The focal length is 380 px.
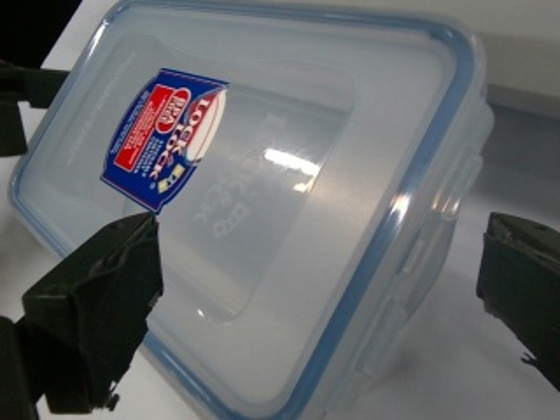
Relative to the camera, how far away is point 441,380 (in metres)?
0.13

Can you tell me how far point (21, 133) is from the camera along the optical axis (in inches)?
6.94

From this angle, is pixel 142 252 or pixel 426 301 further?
pixel 426 301

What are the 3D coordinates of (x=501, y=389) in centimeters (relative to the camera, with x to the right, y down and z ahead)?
(7.4, 6.0, 12.4)

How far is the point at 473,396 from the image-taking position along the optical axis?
0.13 meters

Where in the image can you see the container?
[266,175]

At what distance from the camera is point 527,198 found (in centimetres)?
13.7

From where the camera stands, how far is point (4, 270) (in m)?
0.30

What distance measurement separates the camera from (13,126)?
0.566 ft

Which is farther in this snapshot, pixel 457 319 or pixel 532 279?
pixel 457 319

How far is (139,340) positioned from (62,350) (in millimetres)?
18

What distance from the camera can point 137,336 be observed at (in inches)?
3.11

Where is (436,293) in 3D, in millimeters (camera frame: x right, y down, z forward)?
(60, 32, 143)

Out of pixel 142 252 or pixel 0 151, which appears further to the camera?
pixel 0 151

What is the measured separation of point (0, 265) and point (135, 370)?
184 mm

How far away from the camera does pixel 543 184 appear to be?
13.6cm

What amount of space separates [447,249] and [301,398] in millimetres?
79

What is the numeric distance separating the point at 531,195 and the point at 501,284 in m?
0.07
